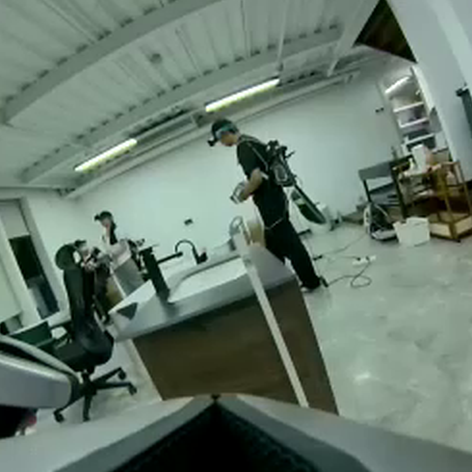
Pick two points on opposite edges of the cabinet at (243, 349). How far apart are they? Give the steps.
Physical size ≈ 46.1 cm
Endpoints: (153, 385), (311, 322)
Size in the image = sqrt((311 - 153)^2 + (385 - 322)^2) = 170 px
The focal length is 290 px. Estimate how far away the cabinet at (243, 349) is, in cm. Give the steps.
Depth = focal length * physical size / size in the image = 290 * 46.1 / 170 = 78.6 cm
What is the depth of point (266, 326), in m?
0.731
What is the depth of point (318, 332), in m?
1.823
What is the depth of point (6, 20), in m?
1.492
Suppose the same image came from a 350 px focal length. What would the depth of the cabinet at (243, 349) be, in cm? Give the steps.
Depth = focal length * physical size / size in the image = 350 * 46.1 / 170 = 94.9 cm
